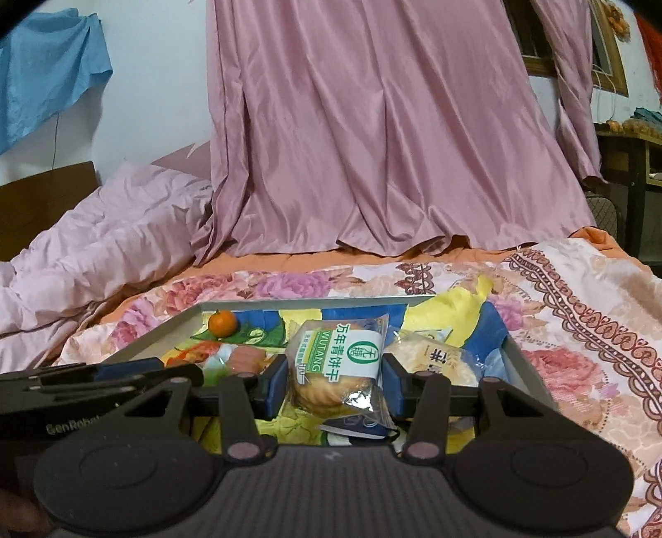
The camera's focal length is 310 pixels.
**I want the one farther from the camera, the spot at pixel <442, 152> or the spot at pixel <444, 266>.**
spot at pixel <442, 152>

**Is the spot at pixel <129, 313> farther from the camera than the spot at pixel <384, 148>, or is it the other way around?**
spot at pixel <384, 148>

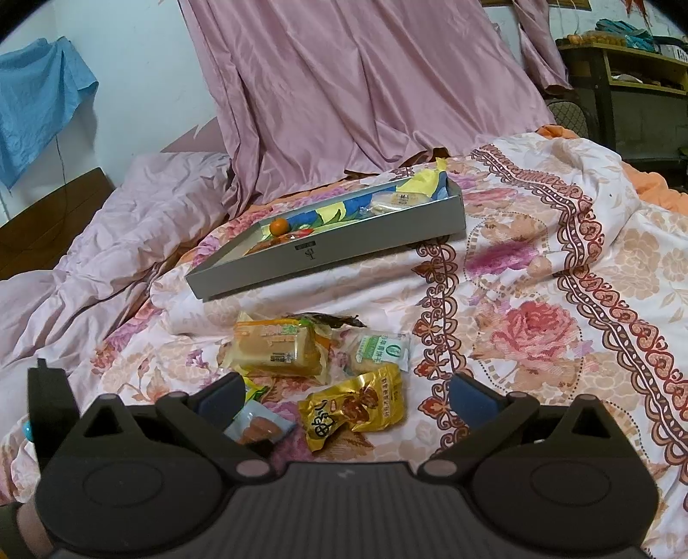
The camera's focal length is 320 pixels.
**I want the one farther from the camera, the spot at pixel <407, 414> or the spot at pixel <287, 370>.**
spot at pixel <287, 370>

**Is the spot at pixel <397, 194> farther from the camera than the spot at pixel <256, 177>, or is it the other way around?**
spot at pixel <256, 177>

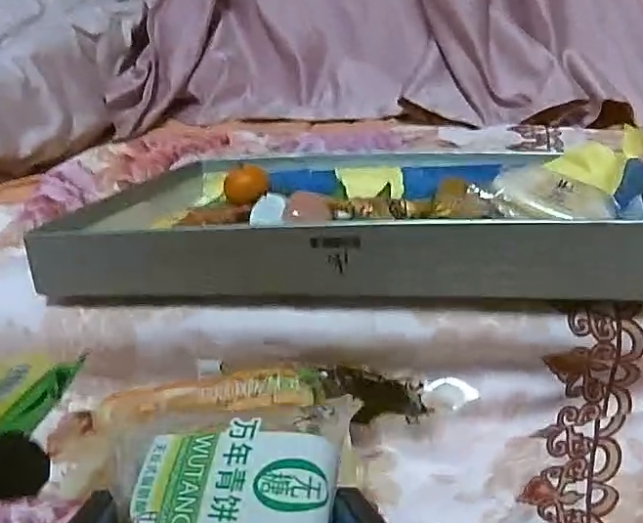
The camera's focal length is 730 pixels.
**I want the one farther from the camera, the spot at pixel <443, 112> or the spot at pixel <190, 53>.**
spot at pixel <190, 53>

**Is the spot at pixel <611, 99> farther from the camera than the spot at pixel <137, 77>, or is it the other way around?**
spot at pixel <137, 77>

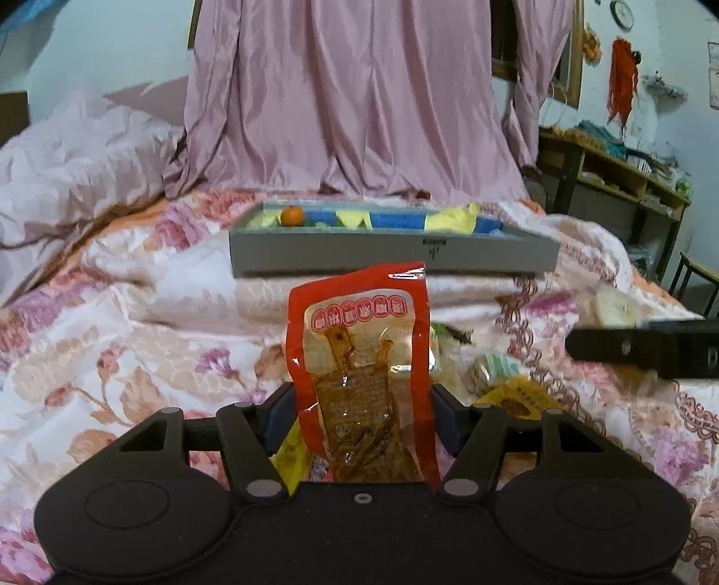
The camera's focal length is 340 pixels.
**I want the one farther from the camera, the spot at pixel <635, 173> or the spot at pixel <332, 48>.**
spot at pixel <635, 173>

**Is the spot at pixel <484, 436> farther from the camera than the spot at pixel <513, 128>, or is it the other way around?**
spot at pixel <513, 128>

